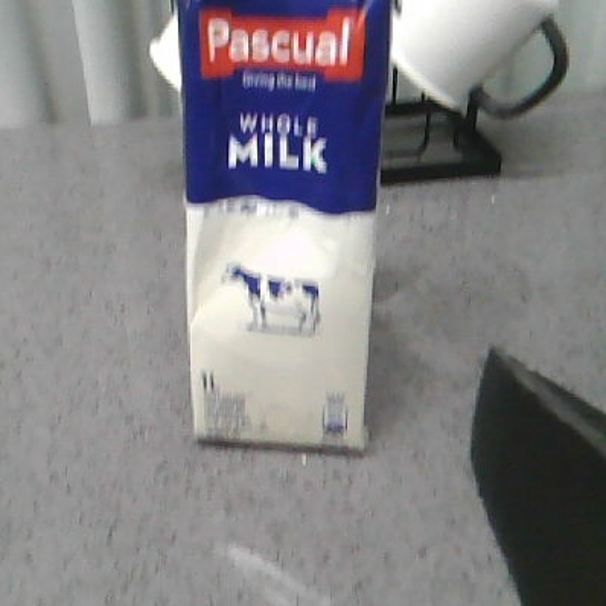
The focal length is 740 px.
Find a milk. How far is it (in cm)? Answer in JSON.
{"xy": [283, 35], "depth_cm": 23.9}
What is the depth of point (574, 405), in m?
0.088
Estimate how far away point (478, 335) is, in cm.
38.1
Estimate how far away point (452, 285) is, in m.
0.423
